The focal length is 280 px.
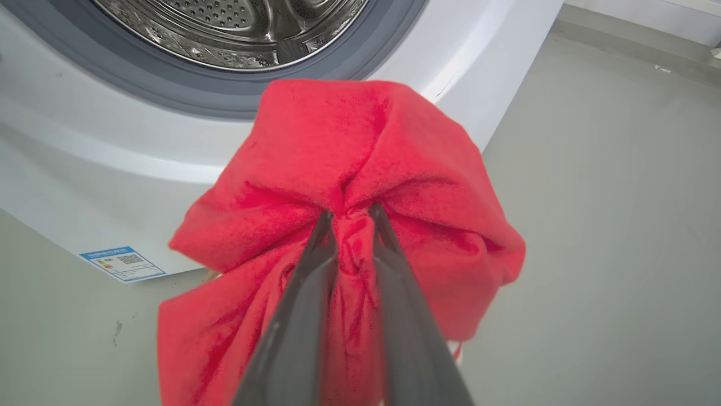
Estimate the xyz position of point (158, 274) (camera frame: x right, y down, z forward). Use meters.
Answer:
(-0.340, 0.133, 0.466)

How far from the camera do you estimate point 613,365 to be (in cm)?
44.2

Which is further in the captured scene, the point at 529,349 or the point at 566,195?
the point at 566,195

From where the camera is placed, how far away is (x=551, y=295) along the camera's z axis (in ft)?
1.684

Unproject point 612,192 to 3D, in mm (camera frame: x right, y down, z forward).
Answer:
(633, -10, 669)

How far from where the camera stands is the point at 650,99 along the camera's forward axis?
0.950 m

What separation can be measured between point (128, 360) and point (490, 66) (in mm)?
650

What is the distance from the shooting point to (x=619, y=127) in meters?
0.838

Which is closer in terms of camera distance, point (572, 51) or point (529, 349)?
point (529, 349)

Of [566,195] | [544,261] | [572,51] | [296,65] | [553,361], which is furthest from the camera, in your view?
[572,51]

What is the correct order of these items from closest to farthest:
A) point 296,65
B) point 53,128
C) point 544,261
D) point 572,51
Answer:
1. point 53,128
2. point 296,65
3. point 544,261
4. point 572,51

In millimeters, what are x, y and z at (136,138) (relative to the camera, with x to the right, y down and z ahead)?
(-229, -60, 282)

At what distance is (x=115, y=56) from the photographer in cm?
22.2

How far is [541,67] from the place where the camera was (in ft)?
3.362

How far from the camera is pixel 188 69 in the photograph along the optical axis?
298mm

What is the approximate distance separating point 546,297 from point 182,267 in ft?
2.145

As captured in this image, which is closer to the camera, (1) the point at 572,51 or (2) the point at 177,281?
(2) the point at 177,281

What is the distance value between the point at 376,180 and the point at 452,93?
0.264 meters

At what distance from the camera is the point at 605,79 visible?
1017 mm

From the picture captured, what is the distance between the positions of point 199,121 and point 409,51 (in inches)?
9.08

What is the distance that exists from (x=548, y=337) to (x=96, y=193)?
2.265 ft

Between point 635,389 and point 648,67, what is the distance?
1.352m

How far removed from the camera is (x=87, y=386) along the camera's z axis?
39.2cm
